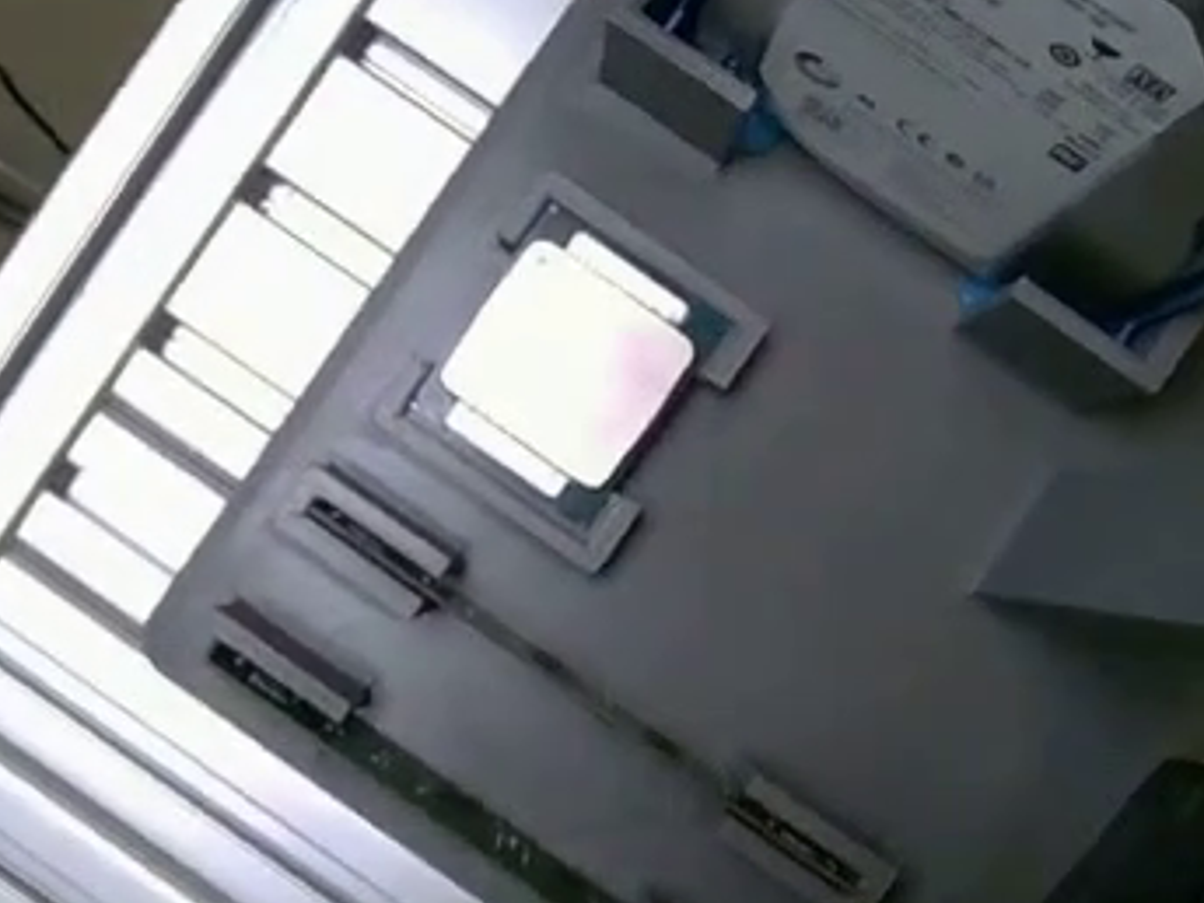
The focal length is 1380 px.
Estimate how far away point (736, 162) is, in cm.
29.5
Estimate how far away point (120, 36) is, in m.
1.130
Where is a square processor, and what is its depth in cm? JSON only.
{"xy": [572, 362], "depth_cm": 28.4}
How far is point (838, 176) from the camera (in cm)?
29.3
